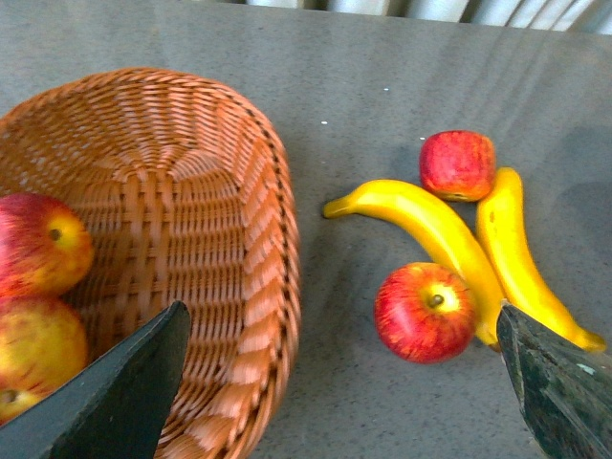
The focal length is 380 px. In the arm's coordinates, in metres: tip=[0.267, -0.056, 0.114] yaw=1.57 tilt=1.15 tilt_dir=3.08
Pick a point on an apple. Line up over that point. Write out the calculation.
Apple: pixel (424, 303)
Going straight down, the gripper lands at: (274, 429)
Gap right in the picture ≈ 0.091 m
Gap up in the picture ≈ 0.070 m
Picture right, in the arm's axes = (cos(yaw), sin(yaw)) = (cos(1.57), sin(1.57)) = (0.001, 1.000)
Picture up, in the arm's axes = (-sin(yaw), cos(yaw)) = (-1.000, 0.001)
Move = gap right × picture right + gap up × picture up = 0.091 × (0.001, 1.000) + 0.070 × (-1.000, 0.001) = (-0.070, 0.091) m
New position = tip + move = (0.267, -0.056) + (-0.070, 0.091) = (0.197, 0.035) m
Distance to move = √((-0.070)² + 0.091²) = 0.115 m
Lined up before moving (within 0.02 m)? 0.115 ≥ 0.02, so no
